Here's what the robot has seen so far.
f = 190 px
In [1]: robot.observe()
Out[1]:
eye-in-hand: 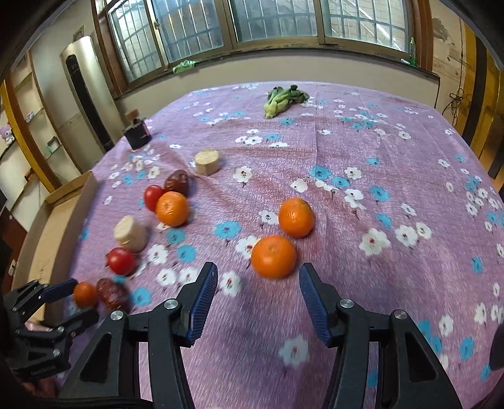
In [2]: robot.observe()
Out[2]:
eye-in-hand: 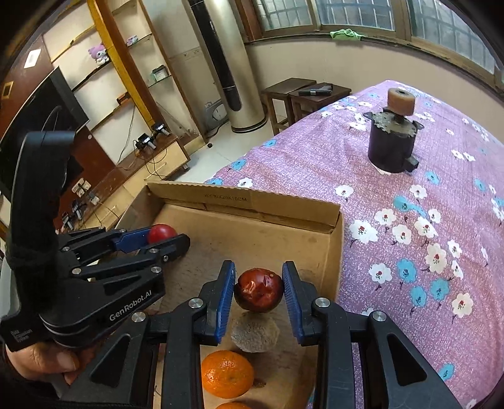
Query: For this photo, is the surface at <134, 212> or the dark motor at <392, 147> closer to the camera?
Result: dark motor at <392, 147>
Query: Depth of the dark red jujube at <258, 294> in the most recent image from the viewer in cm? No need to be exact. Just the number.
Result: 10
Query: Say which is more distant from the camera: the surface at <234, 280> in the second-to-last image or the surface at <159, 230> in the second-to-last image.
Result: surface at <159, 230> in the second-to-last image
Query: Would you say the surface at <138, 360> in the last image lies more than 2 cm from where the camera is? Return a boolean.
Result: true
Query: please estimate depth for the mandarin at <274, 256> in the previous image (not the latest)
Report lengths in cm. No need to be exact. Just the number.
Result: 14
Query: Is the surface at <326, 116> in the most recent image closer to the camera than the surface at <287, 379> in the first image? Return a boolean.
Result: false
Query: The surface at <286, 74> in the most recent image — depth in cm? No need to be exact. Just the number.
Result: 130
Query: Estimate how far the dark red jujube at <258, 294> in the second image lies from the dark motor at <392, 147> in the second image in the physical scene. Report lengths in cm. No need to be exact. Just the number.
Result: 20
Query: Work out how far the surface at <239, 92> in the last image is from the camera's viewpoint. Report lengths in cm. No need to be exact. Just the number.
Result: 146
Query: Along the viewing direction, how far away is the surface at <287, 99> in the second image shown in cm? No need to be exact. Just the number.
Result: 109
